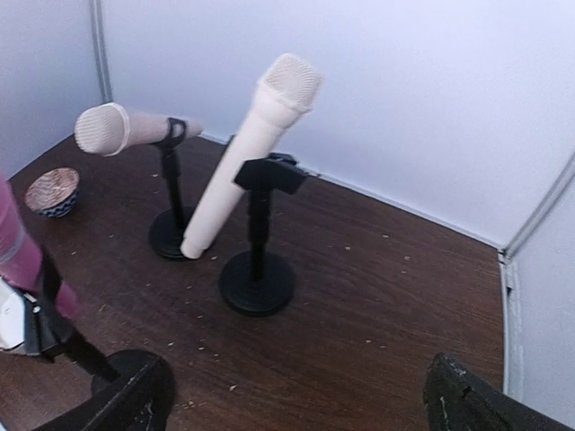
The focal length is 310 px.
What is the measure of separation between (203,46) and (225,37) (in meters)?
0.065

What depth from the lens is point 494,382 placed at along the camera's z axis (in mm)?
354

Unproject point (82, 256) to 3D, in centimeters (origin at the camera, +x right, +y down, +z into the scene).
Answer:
(-35.3, 7.2, 42.6)

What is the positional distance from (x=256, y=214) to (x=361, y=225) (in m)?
0.296

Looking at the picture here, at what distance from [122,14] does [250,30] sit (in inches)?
15.96

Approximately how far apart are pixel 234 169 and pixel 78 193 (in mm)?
472

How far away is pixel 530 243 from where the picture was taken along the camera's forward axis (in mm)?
529

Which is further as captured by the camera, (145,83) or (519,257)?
(145,83)

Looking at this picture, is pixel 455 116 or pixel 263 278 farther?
pixel 455 116

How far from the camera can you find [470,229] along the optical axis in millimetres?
613

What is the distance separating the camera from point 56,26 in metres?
0.519

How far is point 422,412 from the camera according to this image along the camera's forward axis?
0.324m

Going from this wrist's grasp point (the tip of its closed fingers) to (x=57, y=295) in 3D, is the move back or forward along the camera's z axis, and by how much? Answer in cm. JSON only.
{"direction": "forward", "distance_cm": 8.3}

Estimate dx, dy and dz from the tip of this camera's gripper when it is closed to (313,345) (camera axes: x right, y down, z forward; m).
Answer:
(0.027, 0.124, 0.296)

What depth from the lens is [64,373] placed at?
288mm

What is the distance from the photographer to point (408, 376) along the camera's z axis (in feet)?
1.191

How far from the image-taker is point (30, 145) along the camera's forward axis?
59.4 cm

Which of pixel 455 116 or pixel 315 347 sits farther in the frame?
pixel 455 116

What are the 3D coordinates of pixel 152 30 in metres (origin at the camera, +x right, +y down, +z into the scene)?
(-0.350, -0.456, 0.613)

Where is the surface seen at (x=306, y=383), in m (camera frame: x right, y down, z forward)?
(0.019, 0.217, 0.347)

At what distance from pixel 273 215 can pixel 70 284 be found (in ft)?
1.232

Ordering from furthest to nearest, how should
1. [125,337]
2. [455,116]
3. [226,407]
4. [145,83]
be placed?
1. [145,83]
2. [455,116]
3. [125,337]
4. [226,407]

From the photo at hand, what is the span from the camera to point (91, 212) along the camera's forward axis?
49.5 centimetres

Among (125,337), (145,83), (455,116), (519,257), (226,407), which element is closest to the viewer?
(226,407)

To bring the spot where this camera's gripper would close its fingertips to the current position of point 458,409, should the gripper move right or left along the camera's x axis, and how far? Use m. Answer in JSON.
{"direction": "right", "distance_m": 0.049}

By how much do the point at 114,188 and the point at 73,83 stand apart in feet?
1.391

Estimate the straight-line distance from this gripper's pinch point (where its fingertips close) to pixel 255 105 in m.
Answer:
0.201
